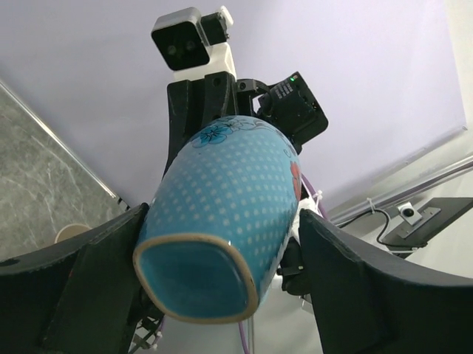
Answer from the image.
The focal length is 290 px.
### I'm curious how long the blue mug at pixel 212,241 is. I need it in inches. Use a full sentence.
At its longest, the blue mug at pixel 212,241 measures roughly 4.5 in.

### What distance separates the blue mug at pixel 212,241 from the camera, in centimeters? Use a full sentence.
The blue mug at pixel 212,241 appears at a camera distance of 10.8 cm.

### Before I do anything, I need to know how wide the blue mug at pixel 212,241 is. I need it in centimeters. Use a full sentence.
The span of the blue mug at pixel 212,241 from edge to edge is 6.6 cm.

